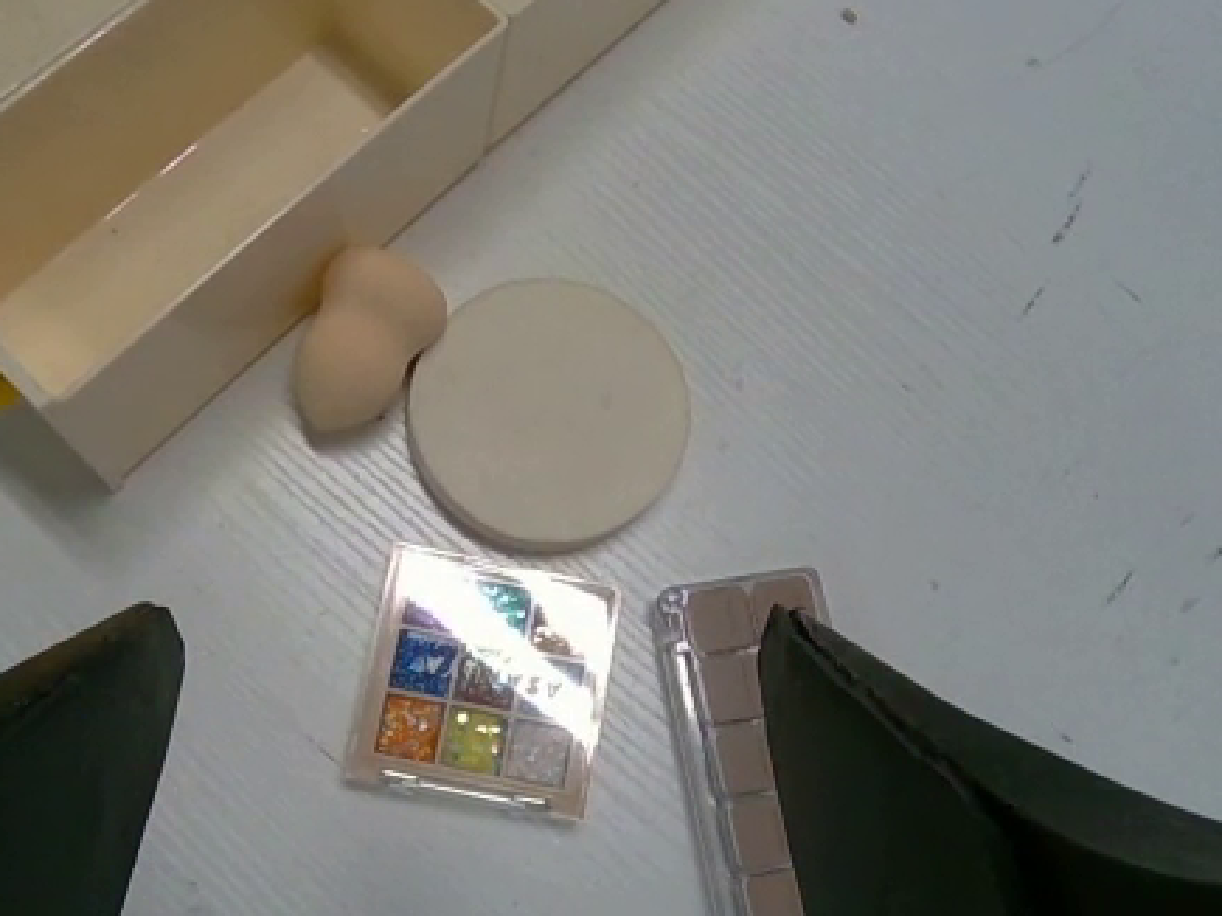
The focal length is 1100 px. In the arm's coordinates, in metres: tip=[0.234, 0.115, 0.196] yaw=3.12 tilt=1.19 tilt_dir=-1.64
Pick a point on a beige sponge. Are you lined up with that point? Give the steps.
Beige sponge: at (380, 313)
Going straight down, the gripper lands at: (419, 749)
Gap right in the picture ≈ -0.017 m
Gap up in the picture ≈ 0.123 m
Picture right, in the arm's axes = (cos(yaw), sin(yaw)) = (cos(3.12), sin(3.12)) = (-1.000, 0.022)
Picture up, in the arm's axes = (-sin(yaw), cos(yaw)) = (-0.022, -1.000)
Move = gap right · picture right + gap up · picture up = -0.017 · (-1.000, 0.022) + 0.123 · (-0.022, -1.000) = (0.014, -0.123) m
Goal = tip + move = (0.234, 0.115) + (0.014, -0.123) = (0.248, -0.008) m
Distance to move = √(0.014² + (-0.123)²) = 0.124 m
Lined up (within 0.02 m)? 0.124 ≥ 0.02, so no
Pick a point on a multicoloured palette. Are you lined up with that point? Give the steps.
Multicoloured palette: at (493, 656)
Going straight down, the gripper lands at: (419, 749)
Gap right in the picture ≈ 0.021 m
Gap up in the picture ≈ 0.027 m
Picture right, in the arm's axes = (cos(yaw), sin(yaw)) = (cos(3.12), sin(3.12)) = (-1.000, 0.022)
Picture up, in the arm's axes = (-sin(yaw), cos(yaw)) = (-0.022, -1.000)
Move = gap right · picture right + gap up · picture up = 0.021 · (-1.000, 0.022) + 0.027 · (-0.022, -1.000) = (-0.022, -0.027) m
Goal = tip + move = (0.234, 0.115) + (-0.022, -0.027) = (0.212, 0.088) m
Distance to move = √((-0.022)² + (-0.027)²) = 0.035 m
Lined up (within 0.02 m)? 0.035 ≥ 0.02, so no
